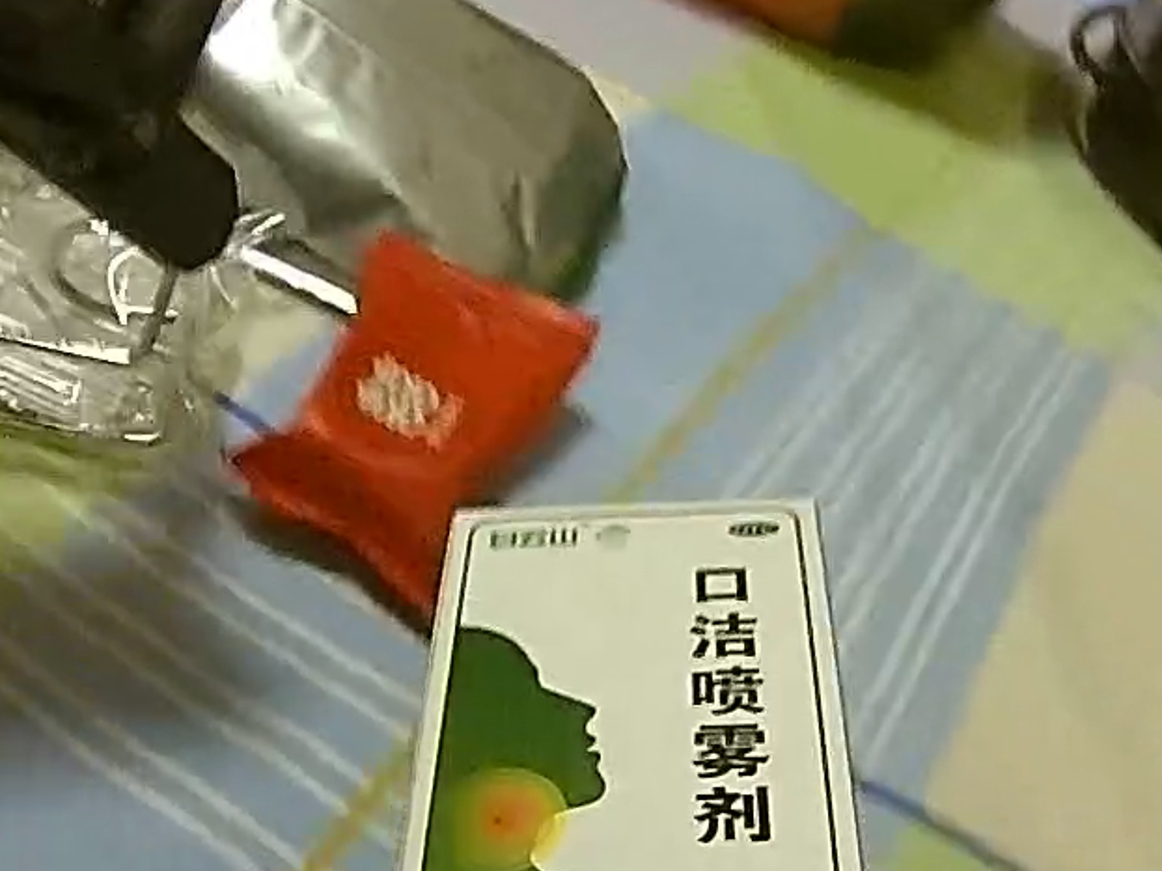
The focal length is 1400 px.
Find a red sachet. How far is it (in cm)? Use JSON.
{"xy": [448, 372], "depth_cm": 24.5}
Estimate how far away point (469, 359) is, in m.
0.25
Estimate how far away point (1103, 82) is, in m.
0.43
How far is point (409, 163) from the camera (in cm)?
26.8
